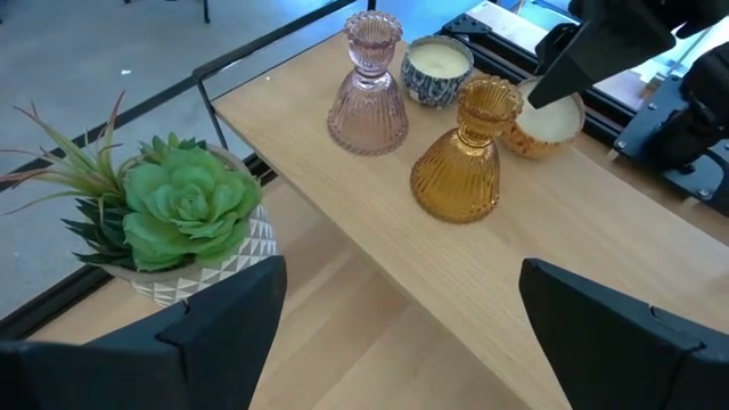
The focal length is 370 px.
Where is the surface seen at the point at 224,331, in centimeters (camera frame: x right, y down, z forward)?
(-2.8, 2.4, 7.2)

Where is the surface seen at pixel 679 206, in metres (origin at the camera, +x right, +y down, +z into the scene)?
(0.408, -0.003, 0.477)

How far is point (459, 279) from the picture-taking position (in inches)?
9.94

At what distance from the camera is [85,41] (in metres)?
1.94

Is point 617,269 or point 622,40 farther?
point 617,269

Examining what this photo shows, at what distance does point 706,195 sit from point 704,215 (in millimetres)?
29

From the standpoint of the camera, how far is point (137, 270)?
10.24 inches

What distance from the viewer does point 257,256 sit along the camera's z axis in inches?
12.85

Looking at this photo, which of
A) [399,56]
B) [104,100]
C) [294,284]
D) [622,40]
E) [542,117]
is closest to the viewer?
[622,40]

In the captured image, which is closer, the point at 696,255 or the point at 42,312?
the point at 696,255

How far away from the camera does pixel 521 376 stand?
0.22 meters

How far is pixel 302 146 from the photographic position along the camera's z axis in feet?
1.00

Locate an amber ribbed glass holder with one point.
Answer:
[463, 154]

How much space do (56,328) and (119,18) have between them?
2.35 meters

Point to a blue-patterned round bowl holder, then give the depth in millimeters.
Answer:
(439, 70), 317 millimeters

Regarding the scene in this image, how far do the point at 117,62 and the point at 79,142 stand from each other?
0.55 metres

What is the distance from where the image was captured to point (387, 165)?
299 millimetres

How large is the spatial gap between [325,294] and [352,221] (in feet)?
0.50

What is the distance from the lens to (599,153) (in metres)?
0.52

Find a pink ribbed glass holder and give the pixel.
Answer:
(369,84)
